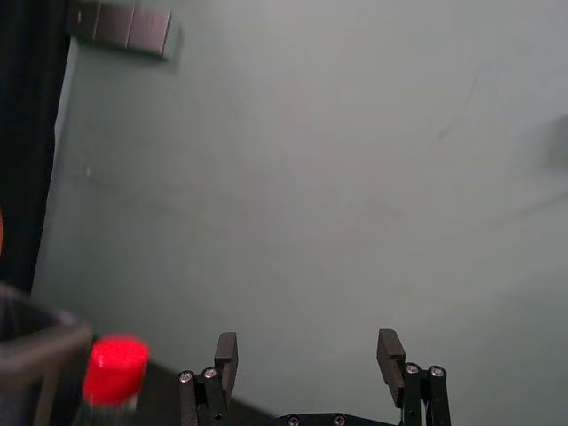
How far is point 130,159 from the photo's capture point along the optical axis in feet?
2.58

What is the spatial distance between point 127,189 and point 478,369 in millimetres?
805

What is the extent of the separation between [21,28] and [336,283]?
2.749 ft

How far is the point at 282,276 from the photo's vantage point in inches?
28.14

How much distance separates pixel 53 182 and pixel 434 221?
2.822 feet

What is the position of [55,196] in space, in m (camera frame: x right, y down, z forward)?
(-0.551, -0.042, 0.838)

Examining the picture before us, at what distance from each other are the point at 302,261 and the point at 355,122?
0.29m

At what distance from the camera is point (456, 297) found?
63.8 cm

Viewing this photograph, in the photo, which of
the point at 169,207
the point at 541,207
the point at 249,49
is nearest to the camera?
the point at 541,207

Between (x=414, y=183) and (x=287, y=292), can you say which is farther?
(x=287, y=292)

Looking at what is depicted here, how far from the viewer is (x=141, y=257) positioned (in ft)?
2.59

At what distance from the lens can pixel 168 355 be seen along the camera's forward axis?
30.95 inches

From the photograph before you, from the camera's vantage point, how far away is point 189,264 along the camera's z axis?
763mm

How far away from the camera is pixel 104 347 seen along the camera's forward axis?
18.3 cm

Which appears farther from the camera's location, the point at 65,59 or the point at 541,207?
the point at 65,59

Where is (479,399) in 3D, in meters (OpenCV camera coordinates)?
(0.361, 0.342, 0.636)

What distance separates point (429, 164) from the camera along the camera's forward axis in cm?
63.9

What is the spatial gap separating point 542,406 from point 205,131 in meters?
0.82

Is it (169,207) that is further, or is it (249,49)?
(169,207)

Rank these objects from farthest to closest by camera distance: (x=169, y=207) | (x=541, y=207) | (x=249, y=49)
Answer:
1. (x=169, y=207)
2. (x=249, y=49)
3. (x=541, y=207)

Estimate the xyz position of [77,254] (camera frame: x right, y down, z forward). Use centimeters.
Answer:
(-49.2, 9.7, 83.0)

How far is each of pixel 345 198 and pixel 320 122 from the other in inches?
6.11

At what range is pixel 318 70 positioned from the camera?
680 mm
